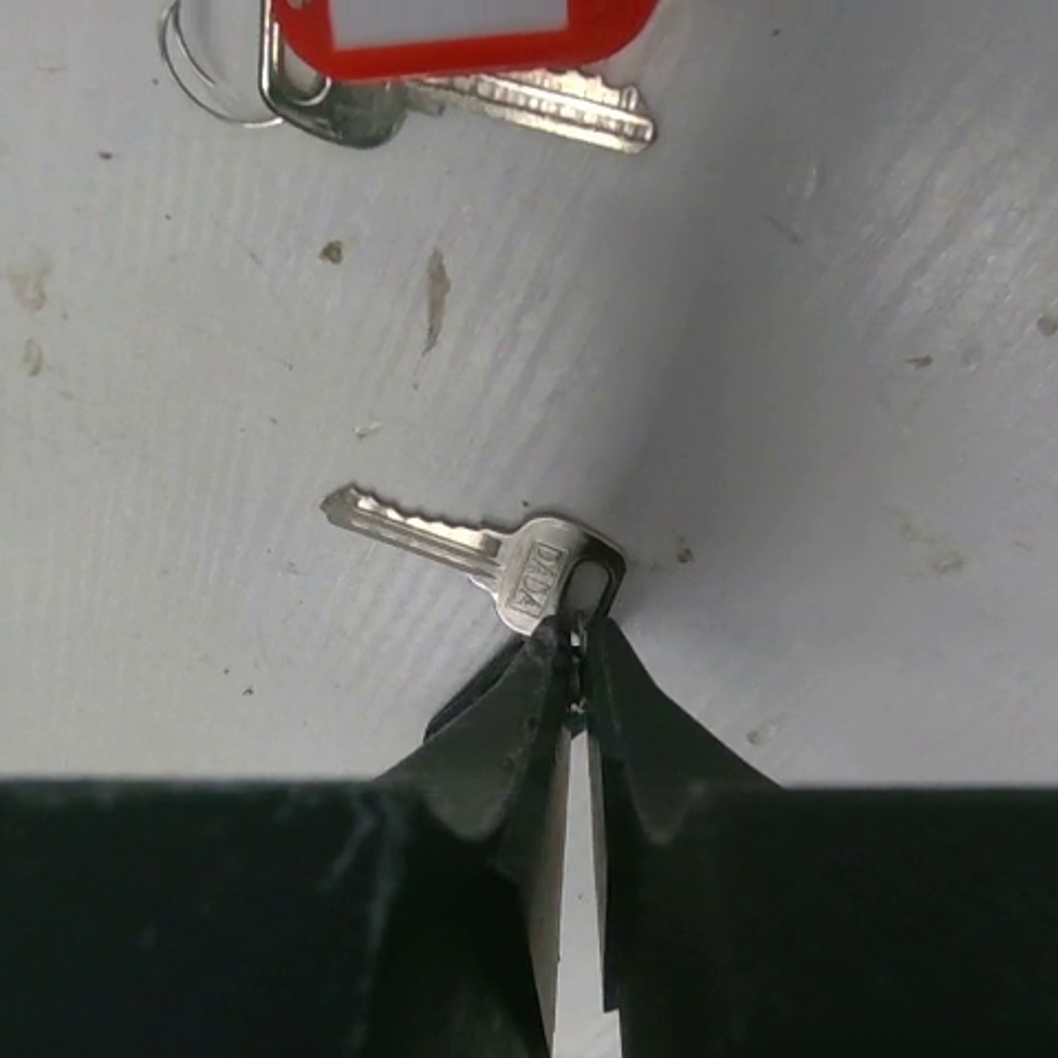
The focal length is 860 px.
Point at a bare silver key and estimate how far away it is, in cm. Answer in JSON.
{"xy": [571, 104], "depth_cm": 11.0}
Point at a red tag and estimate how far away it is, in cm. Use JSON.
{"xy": [347, 38], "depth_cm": 10.6}
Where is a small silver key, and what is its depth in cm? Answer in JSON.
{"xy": [523, 567], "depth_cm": 15.1}
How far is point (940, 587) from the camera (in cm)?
13.9
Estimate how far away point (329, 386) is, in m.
0.138
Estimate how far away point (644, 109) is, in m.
0.109
